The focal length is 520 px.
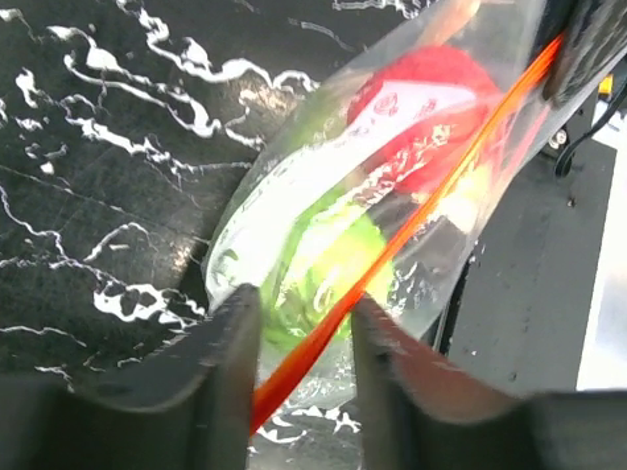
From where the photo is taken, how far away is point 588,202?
0.435 metres

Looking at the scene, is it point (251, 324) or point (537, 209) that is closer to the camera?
point (251, 324)

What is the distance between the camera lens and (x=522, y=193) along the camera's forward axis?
0.419 m

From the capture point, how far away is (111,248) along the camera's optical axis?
0.323 metres

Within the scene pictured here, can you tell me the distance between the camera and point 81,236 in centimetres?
31.9

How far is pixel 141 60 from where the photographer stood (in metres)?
0.344

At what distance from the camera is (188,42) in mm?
355

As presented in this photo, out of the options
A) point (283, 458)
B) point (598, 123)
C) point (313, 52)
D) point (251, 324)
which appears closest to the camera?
point (251, 324)

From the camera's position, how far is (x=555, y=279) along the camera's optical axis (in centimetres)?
41.7

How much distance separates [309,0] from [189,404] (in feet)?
1.236

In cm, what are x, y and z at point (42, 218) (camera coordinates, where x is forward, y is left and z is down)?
(31.4, 16.6, -1.0)

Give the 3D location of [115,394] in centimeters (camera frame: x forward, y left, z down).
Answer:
(7.3, 2.8, 2.3)

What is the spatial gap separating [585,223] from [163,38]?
0.365m

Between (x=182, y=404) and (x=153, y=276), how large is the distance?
27.6 centimetres

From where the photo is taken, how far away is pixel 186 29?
0.356 m

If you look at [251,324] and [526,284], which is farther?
[526,284]

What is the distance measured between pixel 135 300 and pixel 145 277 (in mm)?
15

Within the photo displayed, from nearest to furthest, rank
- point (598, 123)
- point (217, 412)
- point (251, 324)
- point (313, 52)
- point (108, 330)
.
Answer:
1. point (217, 412)
2. point (251, 324)
3. point (108, 330)
4. point (313, 52)
5. point (598, 123)

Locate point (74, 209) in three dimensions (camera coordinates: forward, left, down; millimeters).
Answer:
(320, 149, -16)

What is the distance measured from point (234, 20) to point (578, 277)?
1.115ft

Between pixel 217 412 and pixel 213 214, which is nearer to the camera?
pixel 217 412

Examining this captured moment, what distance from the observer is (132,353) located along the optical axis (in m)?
0.319

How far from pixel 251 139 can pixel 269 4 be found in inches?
4.12
